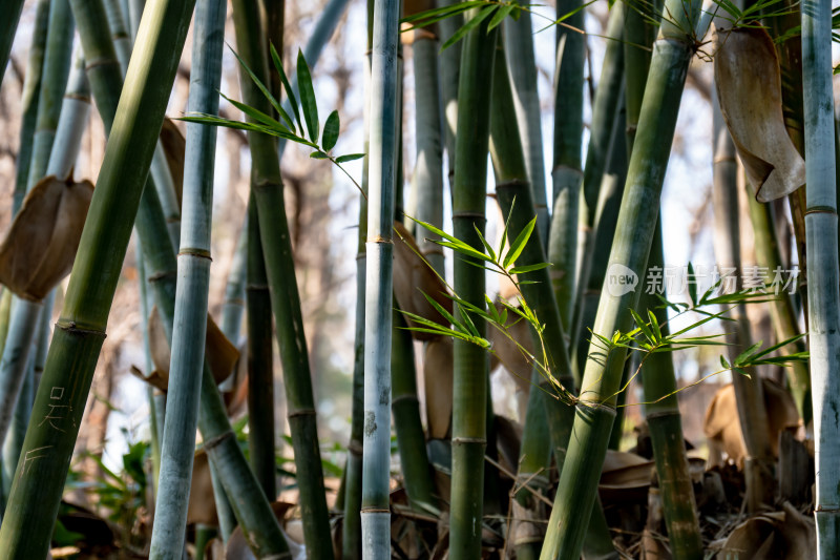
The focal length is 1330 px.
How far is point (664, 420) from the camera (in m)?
2.146
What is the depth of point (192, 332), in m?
1.804
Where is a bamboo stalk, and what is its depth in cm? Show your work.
Pixel: (470, 292)
Opposite edges: (466, 557), (475, 15)
Size in the image = sqrt((475 - 466)^2 + (557 - 15)^2) = 542 px
Physical size ≈ 81.5 cm
Depth = focal length * physical size / size in the image = 1330 * 81.5 / 542 = 200.0 cm
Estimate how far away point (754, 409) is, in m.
2.537
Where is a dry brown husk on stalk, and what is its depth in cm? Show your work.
Pixel: (756, 109)
Opposite edges: (727, 23), (779, 198)
Size in the image = sqrt((779 - 727)^2 + (198 - 23)^2) = 183 px
Physical size ≈ 26.2 cm
Depth = focal length * physical size / size in the image = 1330 * 26.2 / 183 = 190.4 cm
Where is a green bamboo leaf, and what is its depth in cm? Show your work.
Pixel: (308, 97)
Opposite edges: (299, 50), (315, 141)
Size in the image = sqrt((315 - 299)^2 + (141 - 50)^2) = 92 px
Physical size ≈ 11.9 cm
Depth = focal length * physical size / size in the image = 1330 * 11.9 / 92 = 172.0 cm
